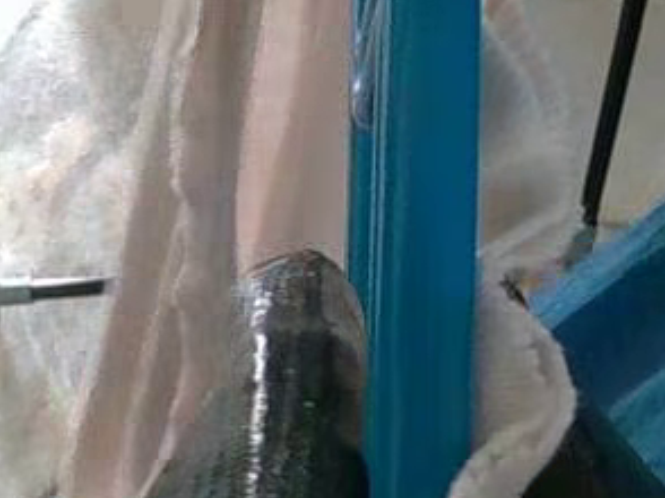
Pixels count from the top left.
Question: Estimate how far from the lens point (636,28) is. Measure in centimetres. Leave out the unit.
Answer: 77.6

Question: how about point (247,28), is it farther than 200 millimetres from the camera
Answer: No.

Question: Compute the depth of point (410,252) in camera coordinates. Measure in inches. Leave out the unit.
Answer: 2.5

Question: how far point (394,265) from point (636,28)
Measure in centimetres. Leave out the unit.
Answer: 77.6

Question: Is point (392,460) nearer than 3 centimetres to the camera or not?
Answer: No.

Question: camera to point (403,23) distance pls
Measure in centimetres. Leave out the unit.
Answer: 6.9

